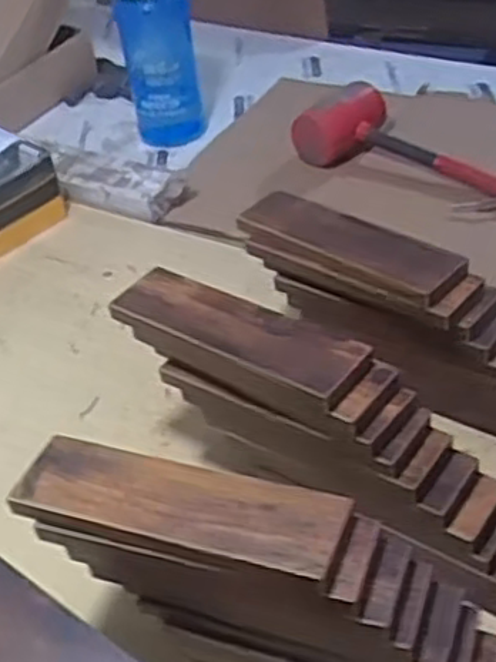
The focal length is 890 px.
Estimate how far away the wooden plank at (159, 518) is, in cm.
56.3
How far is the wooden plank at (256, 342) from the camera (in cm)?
69.4
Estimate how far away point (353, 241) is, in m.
0.779
